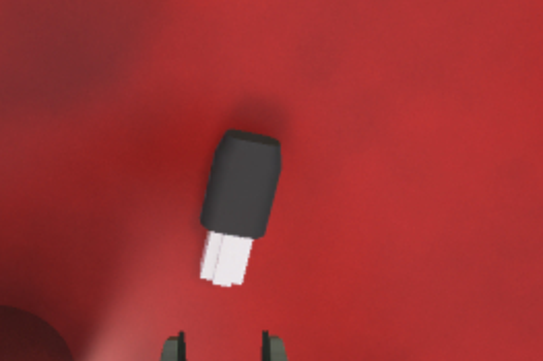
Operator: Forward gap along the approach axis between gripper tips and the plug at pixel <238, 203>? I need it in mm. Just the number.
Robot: 60
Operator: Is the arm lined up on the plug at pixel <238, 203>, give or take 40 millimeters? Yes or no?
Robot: yes
